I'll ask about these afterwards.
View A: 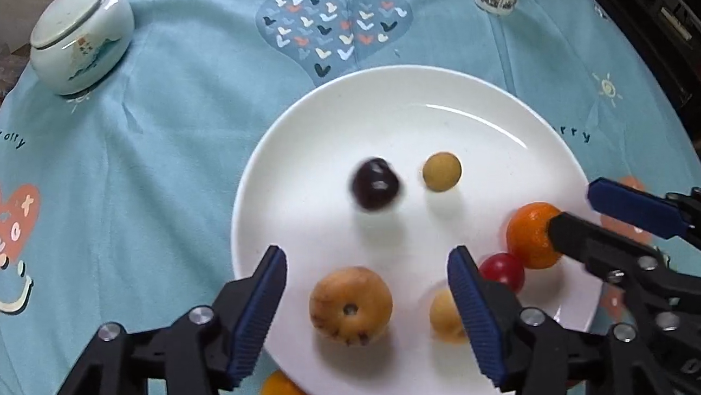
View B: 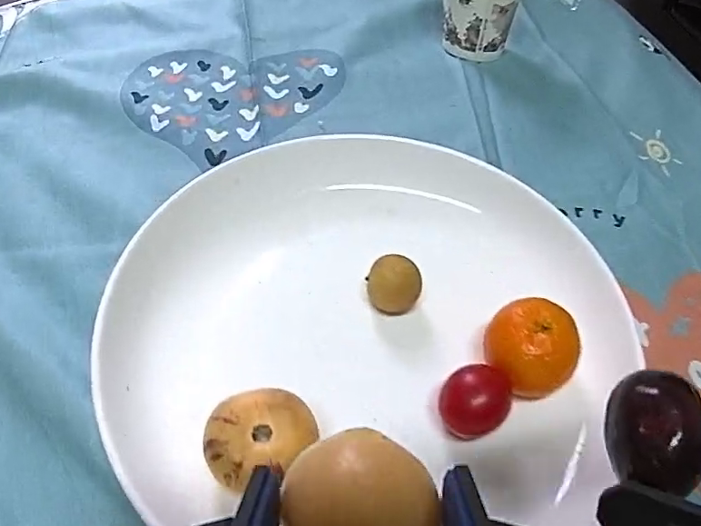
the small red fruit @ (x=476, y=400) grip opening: 3.3 cm.
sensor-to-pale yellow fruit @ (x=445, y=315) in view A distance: 17.3 cm.
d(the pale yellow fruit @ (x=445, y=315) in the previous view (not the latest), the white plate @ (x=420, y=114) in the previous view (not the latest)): 15.2 cm.
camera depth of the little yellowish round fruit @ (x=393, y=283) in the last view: 26.5 cm.
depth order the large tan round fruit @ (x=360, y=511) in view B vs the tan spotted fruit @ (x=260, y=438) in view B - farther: The tan spotted fruit.
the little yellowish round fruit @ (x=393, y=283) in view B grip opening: 2.8 cm.
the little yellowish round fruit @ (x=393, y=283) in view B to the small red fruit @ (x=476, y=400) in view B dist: 7.1 cm.
